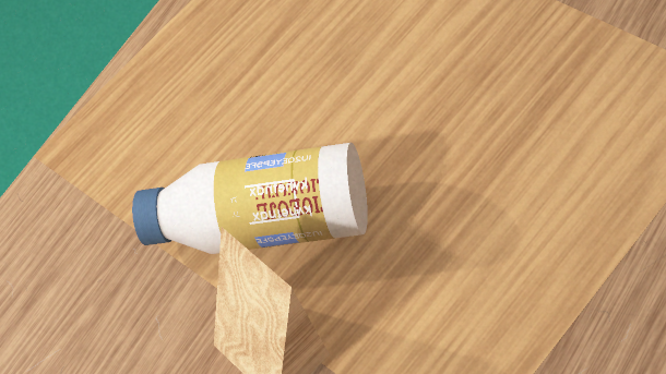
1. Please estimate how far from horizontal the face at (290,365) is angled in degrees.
90
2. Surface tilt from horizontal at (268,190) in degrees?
21
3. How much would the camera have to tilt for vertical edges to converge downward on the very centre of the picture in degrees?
36
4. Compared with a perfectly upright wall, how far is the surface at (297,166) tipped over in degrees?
84
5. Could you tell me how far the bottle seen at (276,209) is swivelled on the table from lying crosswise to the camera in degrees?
0
